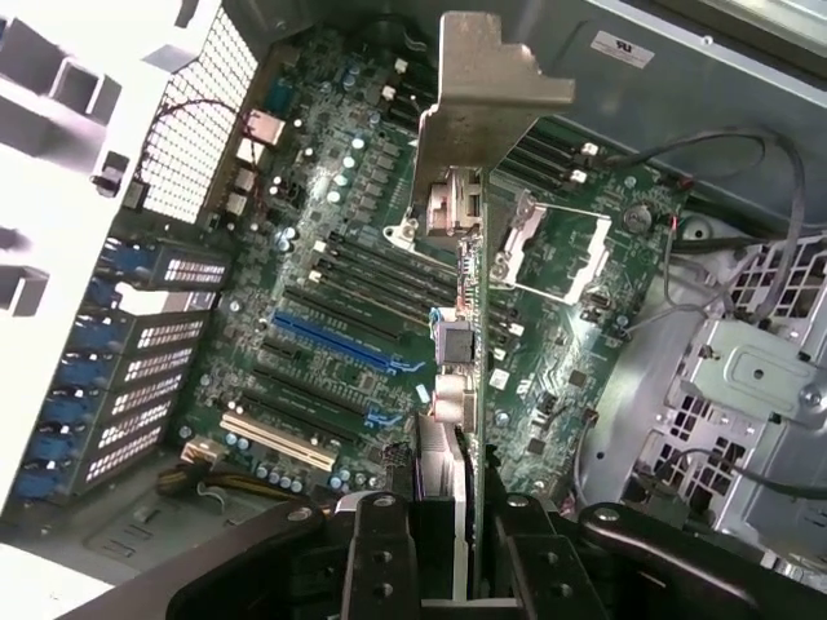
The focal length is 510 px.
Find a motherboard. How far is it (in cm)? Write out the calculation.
Position in the image: (312, 390)
Opposite edges: (233, 228), (611, 371)
Size in the image = √((611 − 233)² + (371 − 228)²) = 404 px
Physical size ≈ 29.6 cm
Distance = focal length × physical size ÷ size in the image = 510 × 29.6 ÷ 404 = 37.4 cm
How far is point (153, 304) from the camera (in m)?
0.28
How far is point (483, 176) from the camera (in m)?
0.12
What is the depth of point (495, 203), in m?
0.37
